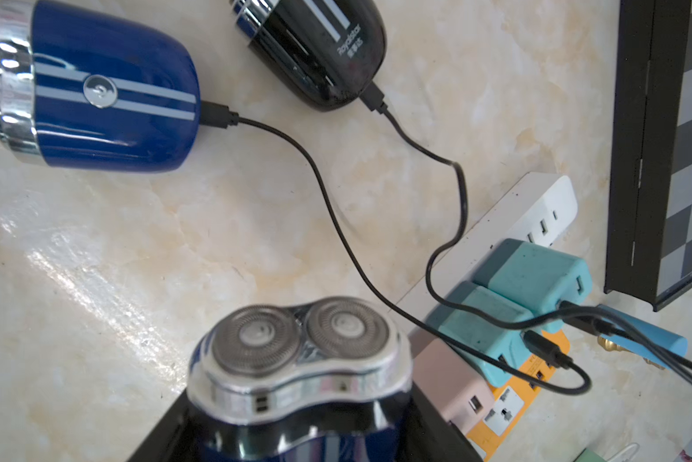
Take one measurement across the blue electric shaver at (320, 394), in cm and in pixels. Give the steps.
Physical span ≈ 5.3 cm
Edges: (187, 394), (409, 394)
Apparent span = 409 − 187 = 222 px
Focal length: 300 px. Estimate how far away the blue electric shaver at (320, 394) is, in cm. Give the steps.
Distance from the camera = focal length × physical span / apparent span = 300 × 5.3 / 222 = 7.2 cm
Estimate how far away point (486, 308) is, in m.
0.171
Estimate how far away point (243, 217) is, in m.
0.167
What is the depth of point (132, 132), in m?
0.113
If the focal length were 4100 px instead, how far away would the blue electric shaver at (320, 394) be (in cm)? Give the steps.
Distance from the camera = focal length × physical span / apparent span = 4100 × 5.3 / 222 = 97.9 cm
